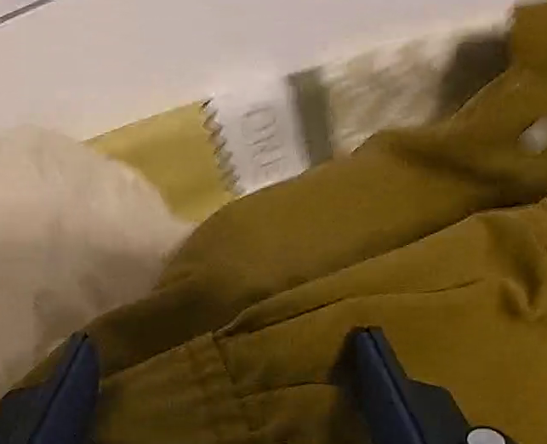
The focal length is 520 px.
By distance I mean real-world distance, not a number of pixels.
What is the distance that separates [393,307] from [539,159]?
12.6 centimetres

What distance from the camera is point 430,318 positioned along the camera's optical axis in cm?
12.9

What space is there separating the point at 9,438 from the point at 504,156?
0.208 meters

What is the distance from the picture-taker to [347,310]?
12.9 centimetres

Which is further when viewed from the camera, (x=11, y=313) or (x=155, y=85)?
(x=155, y=85)

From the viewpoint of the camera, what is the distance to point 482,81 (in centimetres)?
33.1

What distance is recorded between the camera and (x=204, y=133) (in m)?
0.307

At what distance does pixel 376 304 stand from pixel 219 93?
20.8cm

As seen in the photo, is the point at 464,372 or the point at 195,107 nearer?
the point at 464,372

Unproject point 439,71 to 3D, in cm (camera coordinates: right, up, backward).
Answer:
(11.1, 9.8, -32.4)

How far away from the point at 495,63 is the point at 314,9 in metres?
0.136

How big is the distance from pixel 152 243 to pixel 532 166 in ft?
0.539

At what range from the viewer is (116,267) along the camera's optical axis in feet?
0.617

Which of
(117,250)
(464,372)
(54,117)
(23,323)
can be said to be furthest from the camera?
(54,117)

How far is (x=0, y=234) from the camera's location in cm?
17.1

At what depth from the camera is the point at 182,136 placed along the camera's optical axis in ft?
0.996

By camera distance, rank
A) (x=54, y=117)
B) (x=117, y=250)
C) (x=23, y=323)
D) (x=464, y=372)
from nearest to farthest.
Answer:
1. (x=464, y=372)
2. (x=23, y=323)
3. (x=117, y=250)
4. (x=54, y=117)

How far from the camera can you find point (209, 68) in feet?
0.969

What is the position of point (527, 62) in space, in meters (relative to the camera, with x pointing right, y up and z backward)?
(0.127, 0.077, -0.230)

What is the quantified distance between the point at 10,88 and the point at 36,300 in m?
0.162

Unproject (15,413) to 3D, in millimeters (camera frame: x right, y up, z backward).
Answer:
(-45, -35, -81)

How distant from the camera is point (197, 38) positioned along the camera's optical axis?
281mm

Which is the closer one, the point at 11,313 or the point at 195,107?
the point at 11,313
